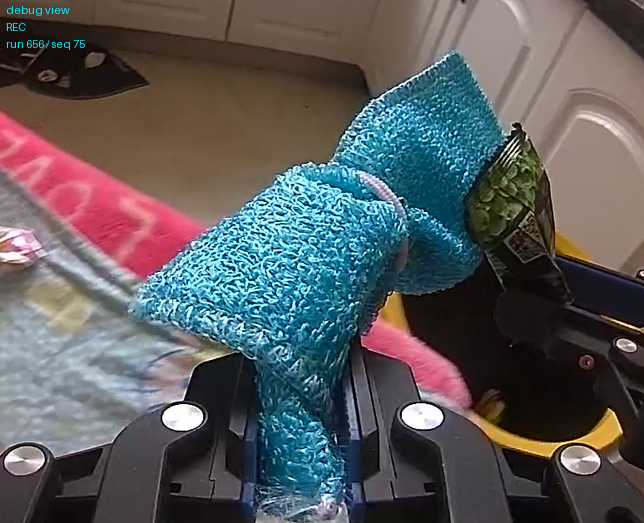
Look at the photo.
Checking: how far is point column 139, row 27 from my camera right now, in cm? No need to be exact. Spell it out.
One hundred thirty-four centimetres.
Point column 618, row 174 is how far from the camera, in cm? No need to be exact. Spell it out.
Fifty-three centimetres.
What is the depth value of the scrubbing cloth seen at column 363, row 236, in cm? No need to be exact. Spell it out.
Eleven centimetres.
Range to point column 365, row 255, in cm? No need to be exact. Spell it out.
Eleven centimetres.
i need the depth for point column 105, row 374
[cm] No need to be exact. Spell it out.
Twenty-four centimetres.
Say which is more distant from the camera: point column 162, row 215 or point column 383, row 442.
Point column 162, row 215.
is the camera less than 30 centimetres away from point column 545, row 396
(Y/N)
N.
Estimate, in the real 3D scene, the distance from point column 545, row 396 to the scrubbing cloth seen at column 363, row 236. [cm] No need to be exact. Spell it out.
Forty-nine centimetres.
